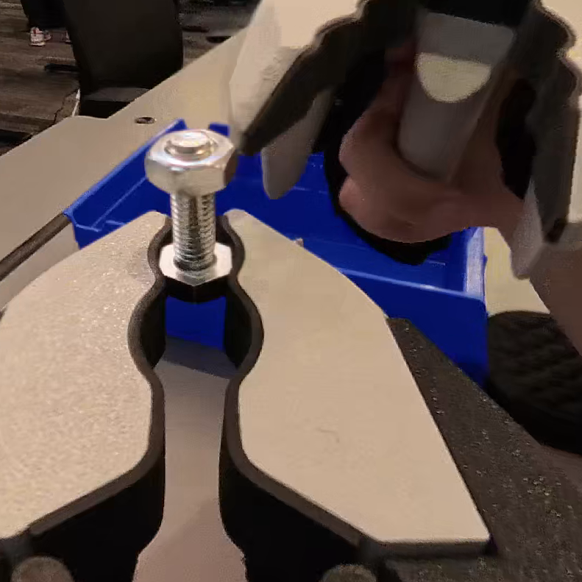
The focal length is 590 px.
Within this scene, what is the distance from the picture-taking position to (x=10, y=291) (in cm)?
48.4

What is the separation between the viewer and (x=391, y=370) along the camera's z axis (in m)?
0.090

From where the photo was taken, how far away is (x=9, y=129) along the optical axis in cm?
260.3

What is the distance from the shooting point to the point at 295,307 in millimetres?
99

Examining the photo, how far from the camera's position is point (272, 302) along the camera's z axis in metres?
0.100

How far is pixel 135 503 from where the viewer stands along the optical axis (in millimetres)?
70

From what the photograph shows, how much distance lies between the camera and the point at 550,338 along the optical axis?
0.462m

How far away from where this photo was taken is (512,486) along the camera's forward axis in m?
0.076

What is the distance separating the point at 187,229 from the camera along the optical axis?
4.02 inches
